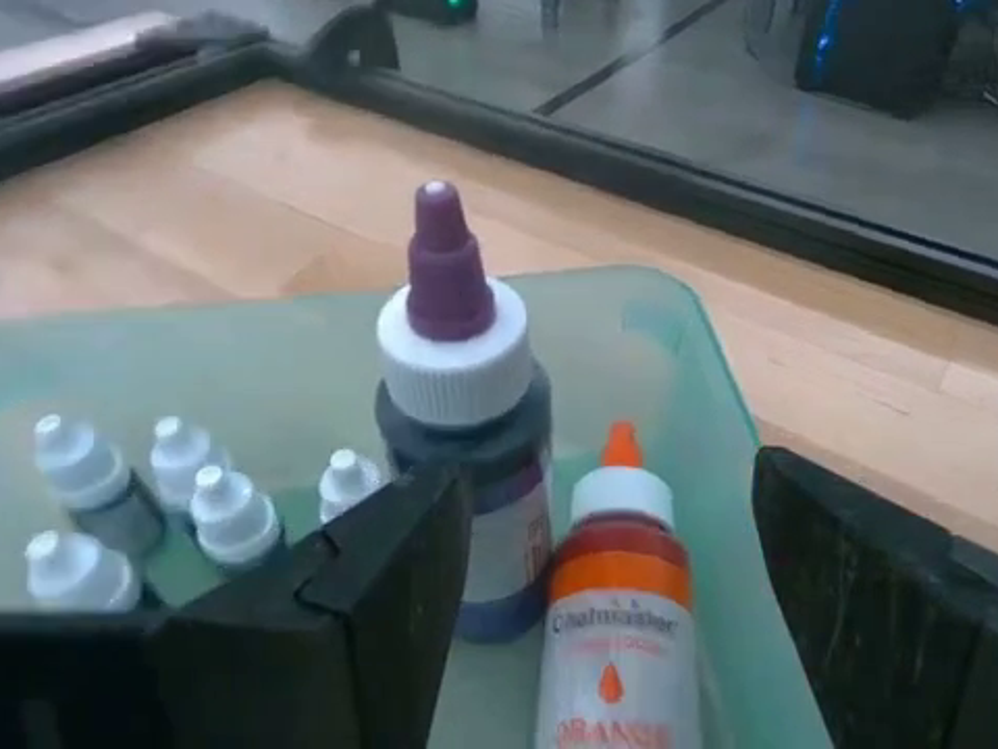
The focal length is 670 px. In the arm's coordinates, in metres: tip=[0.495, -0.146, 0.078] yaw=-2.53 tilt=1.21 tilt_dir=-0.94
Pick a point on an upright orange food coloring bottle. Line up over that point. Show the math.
Upright orange food coloring bottle: at (612, 593)
Where the gripper would land: (622, 625)
Gap right in the picture: about -0.002 m
Gap up in the picture: about 0.006 m
Picture right, in the arm's axes = (cos(yaw), sin(yaw)) = (cos(-2.53), sin(-2.53)) = (-0.819, -0.574)
Picture up, in the arm's axes = (-sin(yaw), cos(yaw)) = (0.574, -0.819)
Move = gap right * picture right + gap up * picture up = -0.002 * (-0.819, -0.574) + 0.006 * (0.574, -0.819) = (0.005, -0.004) m
Goal = tip + move = (0.495, -0.146) + (0.005, -0.004) = (0.500, -0.150) m
Length of the move = sqrt(0.005^2 + (-0.004)^2) = 0.006 m
Lined up before moving (within 0.02 m)? 0.006 < 0.02, so yes
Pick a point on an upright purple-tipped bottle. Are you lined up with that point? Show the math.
Upright purple-tipped bottle: at (460, 396)
Where the gripper would land: (622, 625)
Gap right in the picture: about -0.027 m
Gap up in the picture: about 0.014 m
Picture right, in the arm's axes = (cos(yaw), sin(yaw)) = (cos(-2.53), sin(-2.53)) = (-0.819, -0.574)
Picture up, in the arm's axes = (-sin(yaw), cos(yaw)) = (0.574, -0.819)
Move = gap right * picture right + gap up * picture up = -0.027 * (-0.819, -0.574) + 0.014 * (0.574, -0.819) = (0.030, 0.004) m
Goal = tip + move = (0.495, -0.146) + (0.030, 0.004) = (0.525, -0.142) m
Length of the move = sqrt(0.030^2 + 0.004^2) = 0.030 m
Lined up (within 0.02 m)? 0.030 >= 0.02, so no
